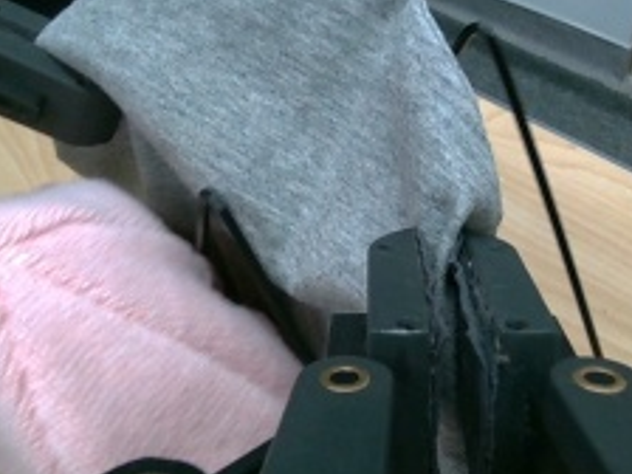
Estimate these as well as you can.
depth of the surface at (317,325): 4.6 inches.
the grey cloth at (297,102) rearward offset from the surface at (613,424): 2.7 inches.
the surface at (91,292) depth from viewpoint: 4.5 inches.
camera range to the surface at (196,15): 5.5 inches.
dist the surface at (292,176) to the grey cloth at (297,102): 0.6 inches.
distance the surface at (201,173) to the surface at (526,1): 58.7 inches.
